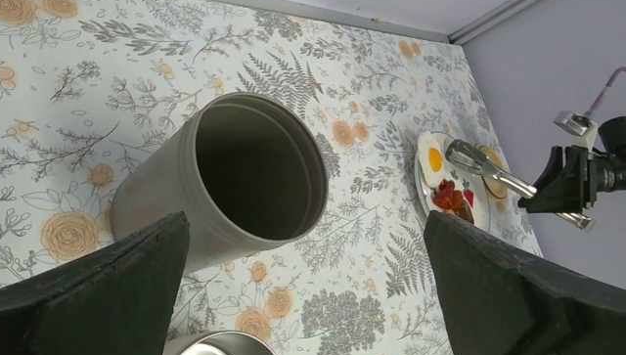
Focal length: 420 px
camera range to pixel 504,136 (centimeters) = 93.3
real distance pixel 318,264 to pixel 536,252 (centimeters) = 61.6
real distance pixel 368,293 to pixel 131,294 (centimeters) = 44.5
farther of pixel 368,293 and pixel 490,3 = pixel 490,3
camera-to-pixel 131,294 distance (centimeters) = 10.3
